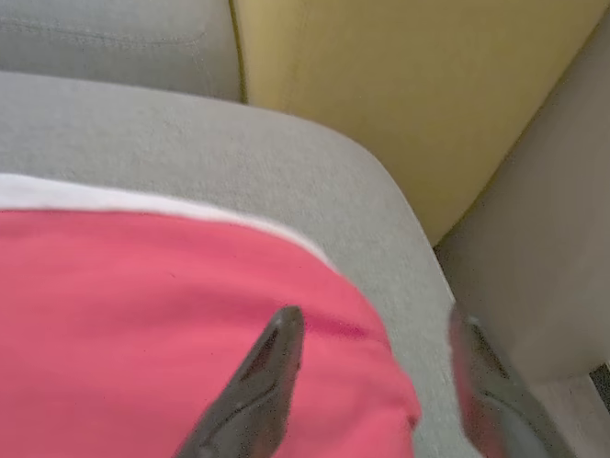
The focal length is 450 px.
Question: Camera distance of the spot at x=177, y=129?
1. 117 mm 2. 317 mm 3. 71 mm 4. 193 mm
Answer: 2.

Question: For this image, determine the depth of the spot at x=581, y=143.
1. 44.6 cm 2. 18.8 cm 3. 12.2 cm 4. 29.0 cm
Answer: 1.

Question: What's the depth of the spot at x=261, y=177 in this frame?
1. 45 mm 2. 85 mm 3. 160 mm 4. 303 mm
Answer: 4.

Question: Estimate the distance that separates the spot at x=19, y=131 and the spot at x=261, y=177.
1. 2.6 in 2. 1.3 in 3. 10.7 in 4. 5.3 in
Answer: 4.

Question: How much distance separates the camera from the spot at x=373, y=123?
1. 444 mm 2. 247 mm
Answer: 1.

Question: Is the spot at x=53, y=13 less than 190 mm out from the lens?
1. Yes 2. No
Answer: 2.

